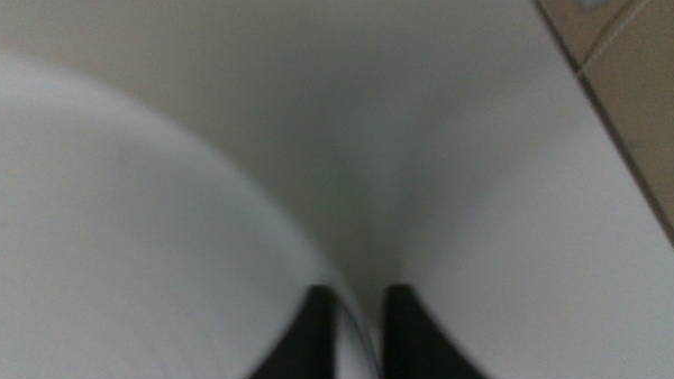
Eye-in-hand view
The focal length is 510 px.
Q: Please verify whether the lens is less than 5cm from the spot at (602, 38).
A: No.
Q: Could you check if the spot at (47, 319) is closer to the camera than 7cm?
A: No.
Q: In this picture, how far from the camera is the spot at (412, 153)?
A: 11.9cm from the camera.
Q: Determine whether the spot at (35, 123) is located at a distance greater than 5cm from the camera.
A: Yes.
